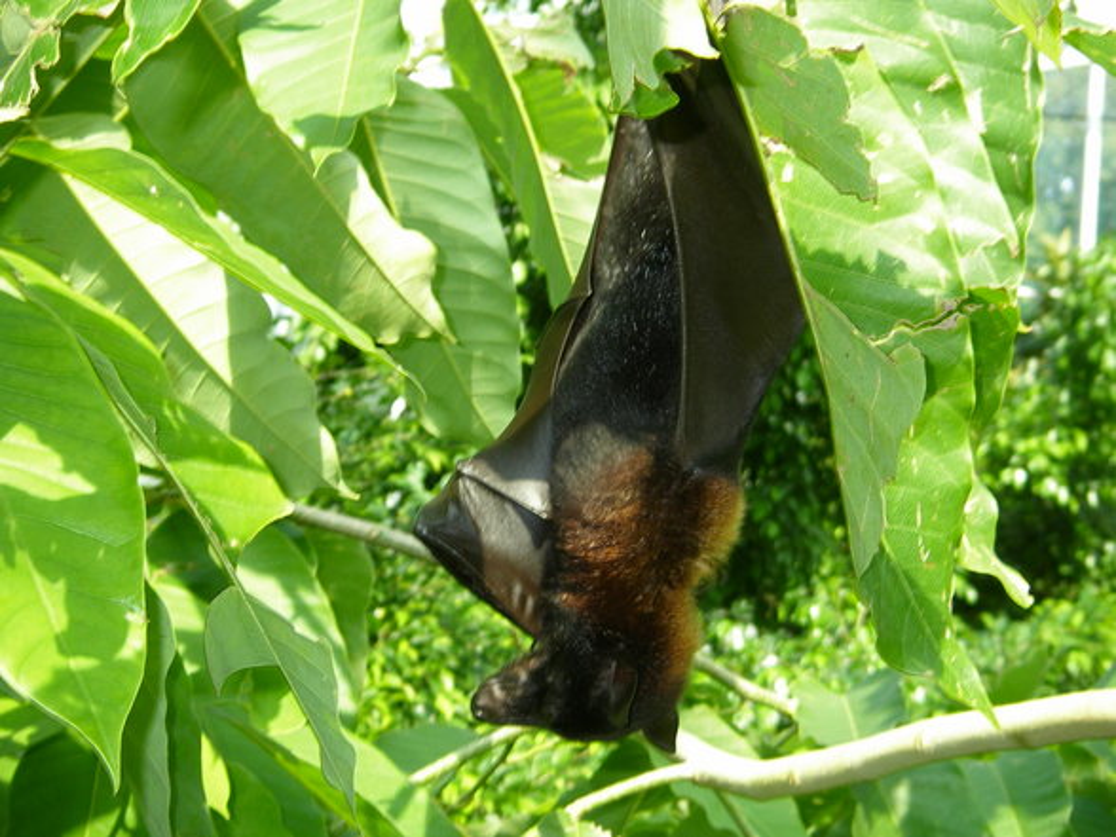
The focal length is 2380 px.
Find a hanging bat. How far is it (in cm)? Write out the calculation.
Position in the image: (632, 431)
Edges: (547, 727), (724, 73)
Apparent size = √((724 - 547)² + (727 - 73)²) = 678 px
Real size ≈ 28.3 cm
Distance = focal length × real size / apparent size = 2380 × 28.3 / 678 = 99.3 cm
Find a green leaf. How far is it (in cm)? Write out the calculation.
Position in the image: (179, 219)
Edges: (38, 128), (372, 344)
Apparent size = √((372 - 38)² + (344 - 128)²) = 398 px
Real size ≈ 13.7 cm
Distance = focal length × real size / apparent size = 2380 × 13.7 / 398 = 81.9 cm
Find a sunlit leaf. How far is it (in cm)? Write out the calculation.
Position in the image: (464, 266)
Edges: (414, 84), (483, 441)
Apparent size = √((483 - 414)² + (441 - 84)²) = 364 px
Real size ≈ 16.0 cm
Distance = focal length × real size / apparent size = 2380 × 16.0 / 364 = 104.6 cm
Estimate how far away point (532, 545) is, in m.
1.012
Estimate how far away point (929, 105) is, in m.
0.804
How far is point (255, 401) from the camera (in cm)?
99.8
